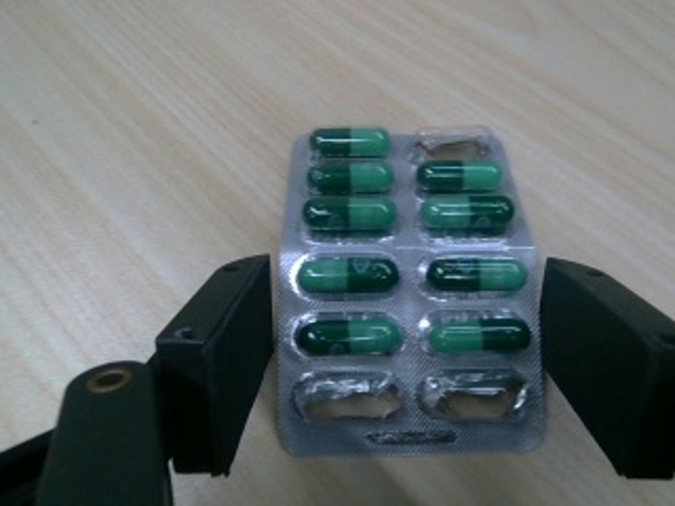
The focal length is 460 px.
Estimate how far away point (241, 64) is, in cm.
13.5
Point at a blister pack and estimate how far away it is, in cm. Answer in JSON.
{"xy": [410, 285], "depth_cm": 9.9}
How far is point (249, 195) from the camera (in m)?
0.119
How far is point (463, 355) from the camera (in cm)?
9.6
